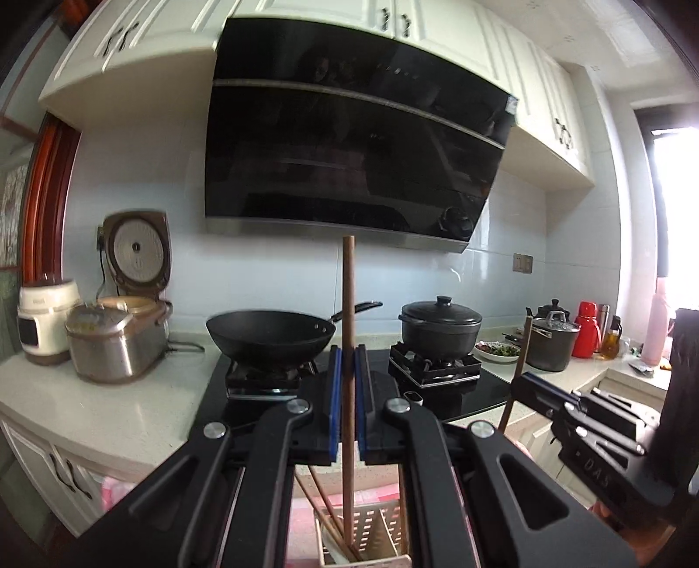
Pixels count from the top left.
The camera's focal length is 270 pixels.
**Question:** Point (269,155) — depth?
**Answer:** 63.4cm

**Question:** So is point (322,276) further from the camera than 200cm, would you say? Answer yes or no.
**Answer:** no

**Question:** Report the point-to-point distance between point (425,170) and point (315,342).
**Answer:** 59.5cm

